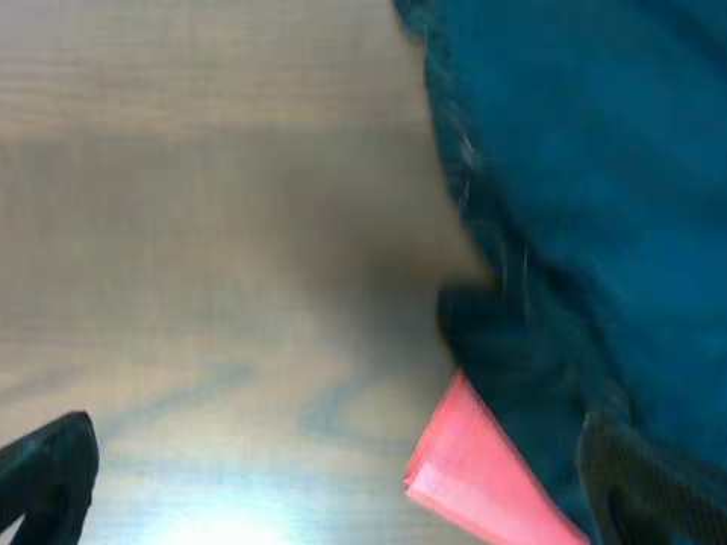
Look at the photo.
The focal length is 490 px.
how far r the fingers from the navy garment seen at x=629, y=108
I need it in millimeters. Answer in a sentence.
The navy garment is located 359 mm from the end effector's fingertips.

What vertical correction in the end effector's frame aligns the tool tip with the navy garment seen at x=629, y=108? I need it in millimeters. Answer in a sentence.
The gripper's vertical error to the navy garment seen at x=629, y=108, expressed in its own frame, is 32 mm up.

